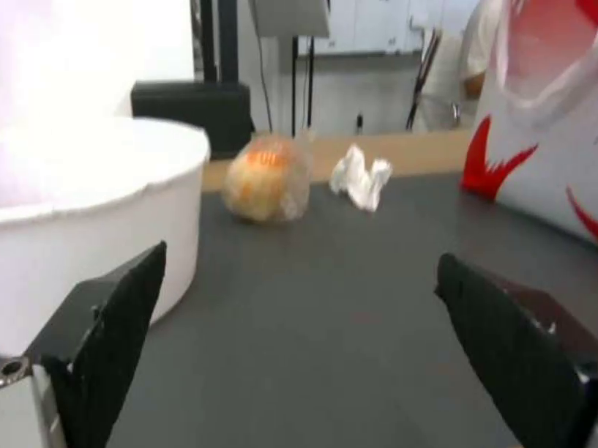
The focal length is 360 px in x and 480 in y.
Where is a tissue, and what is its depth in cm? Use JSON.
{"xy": [362, 185], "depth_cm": 46.9}
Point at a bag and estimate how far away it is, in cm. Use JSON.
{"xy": [545, 156], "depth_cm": 39.1}
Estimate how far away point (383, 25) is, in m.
2.87
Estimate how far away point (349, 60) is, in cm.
306.3
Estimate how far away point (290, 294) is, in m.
0.31
